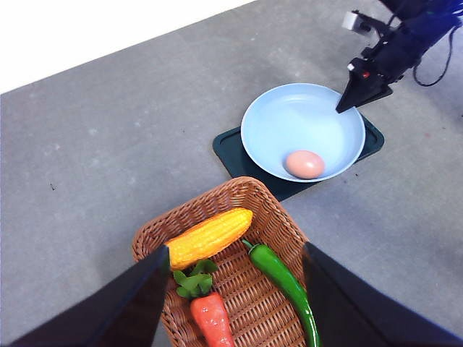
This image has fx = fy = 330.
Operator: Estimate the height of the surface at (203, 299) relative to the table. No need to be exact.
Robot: Roughly 2 inches
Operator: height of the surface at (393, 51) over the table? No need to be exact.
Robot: Roughly 6 inches
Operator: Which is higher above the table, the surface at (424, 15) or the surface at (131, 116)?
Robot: The surface at (424, 15)
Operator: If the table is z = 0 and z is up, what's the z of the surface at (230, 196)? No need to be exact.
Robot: Roughly 2 inches
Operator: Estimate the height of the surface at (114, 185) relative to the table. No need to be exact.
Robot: Roughly 0 inches
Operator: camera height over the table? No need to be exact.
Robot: Roughly 18 inches
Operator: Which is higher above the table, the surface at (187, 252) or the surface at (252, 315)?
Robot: The surface at (187, 252)
